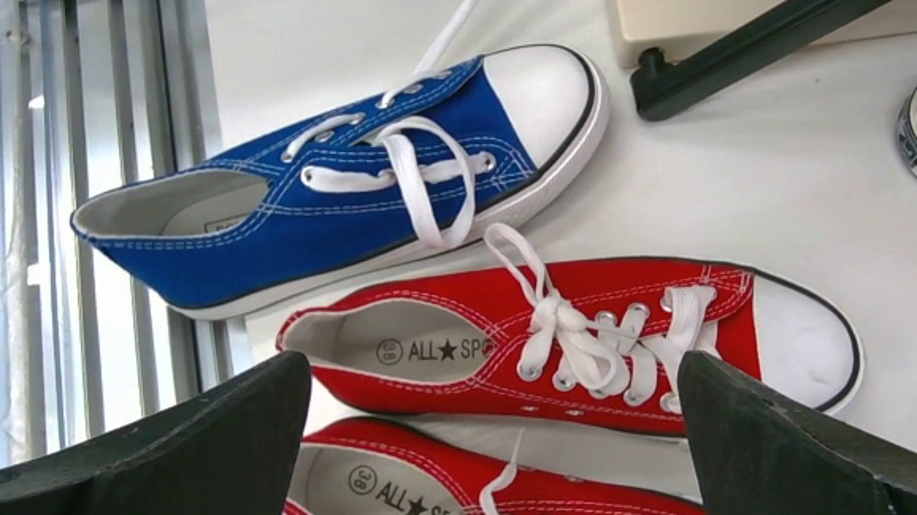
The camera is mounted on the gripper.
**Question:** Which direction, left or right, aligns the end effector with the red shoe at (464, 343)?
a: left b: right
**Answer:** a

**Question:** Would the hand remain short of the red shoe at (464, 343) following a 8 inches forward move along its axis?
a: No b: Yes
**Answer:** a

